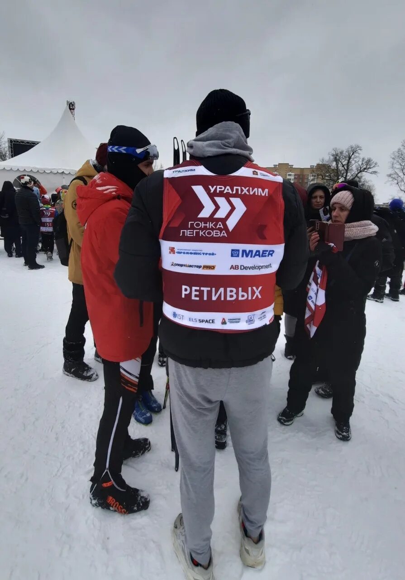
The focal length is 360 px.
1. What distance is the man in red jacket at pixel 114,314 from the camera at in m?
1.63 m
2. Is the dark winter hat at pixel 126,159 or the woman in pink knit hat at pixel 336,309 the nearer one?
the dark winter hat
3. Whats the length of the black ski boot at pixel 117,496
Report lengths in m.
0.29 m
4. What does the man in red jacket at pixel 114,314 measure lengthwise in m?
1.76 m
